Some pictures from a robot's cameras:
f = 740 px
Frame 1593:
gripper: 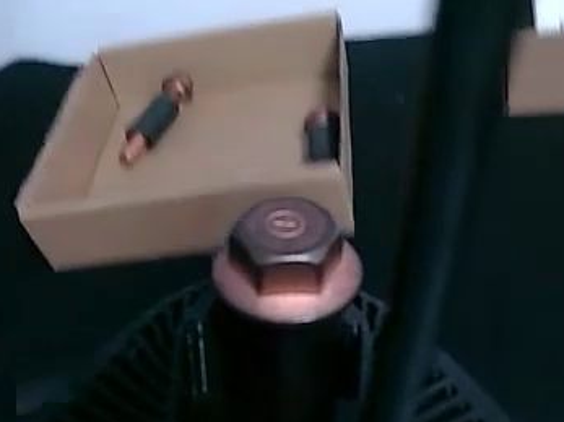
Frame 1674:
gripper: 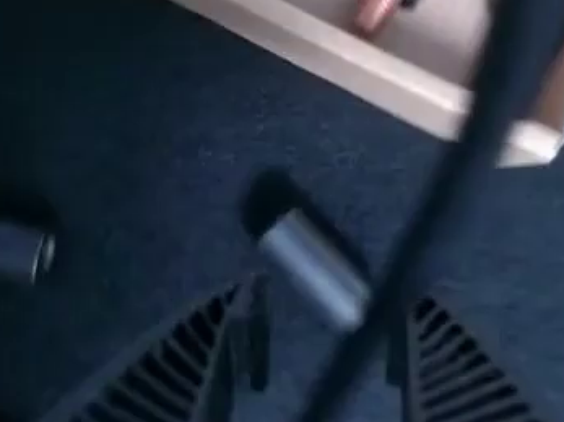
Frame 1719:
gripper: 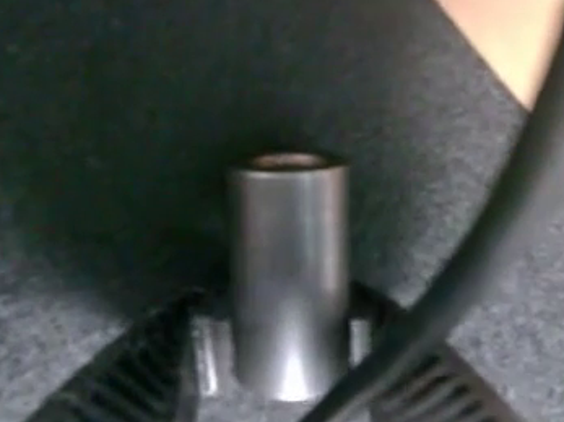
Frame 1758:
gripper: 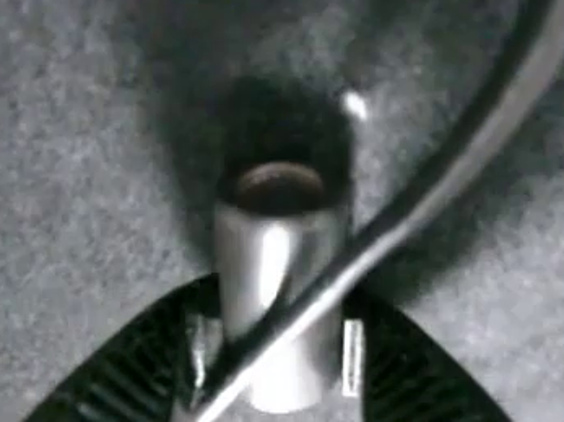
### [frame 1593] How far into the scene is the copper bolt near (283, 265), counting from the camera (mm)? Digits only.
106

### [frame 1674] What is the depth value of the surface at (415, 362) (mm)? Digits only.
107

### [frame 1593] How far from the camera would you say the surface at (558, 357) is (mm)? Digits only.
274

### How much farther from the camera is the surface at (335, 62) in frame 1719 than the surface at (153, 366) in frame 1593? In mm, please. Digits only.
28

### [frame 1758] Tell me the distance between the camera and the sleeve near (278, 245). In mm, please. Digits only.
107

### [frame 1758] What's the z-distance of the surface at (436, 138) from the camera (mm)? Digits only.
126

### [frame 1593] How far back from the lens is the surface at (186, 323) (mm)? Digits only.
114

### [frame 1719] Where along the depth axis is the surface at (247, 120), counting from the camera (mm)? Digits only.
133

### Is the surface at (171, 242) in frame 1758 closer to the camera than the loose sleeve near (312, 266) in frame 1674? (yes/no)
Yes.

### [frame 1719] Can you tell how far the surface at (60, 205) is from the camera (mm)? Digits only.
130

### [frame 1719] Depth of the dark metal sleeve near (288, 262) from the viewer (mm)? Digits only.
111

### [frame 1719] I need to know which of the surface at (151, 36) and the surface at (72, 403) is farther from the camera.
surface at (151, 36)

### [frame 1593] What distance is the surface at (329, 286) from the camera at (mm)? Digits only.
111

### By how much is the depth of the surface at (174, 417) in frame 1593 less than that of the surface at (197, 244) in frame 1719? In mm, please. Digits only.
40

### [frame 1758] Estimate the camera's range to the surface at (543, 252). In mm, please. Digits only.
127

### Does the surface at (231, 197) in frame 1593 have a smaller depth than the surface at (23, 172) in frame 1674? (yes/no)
No.

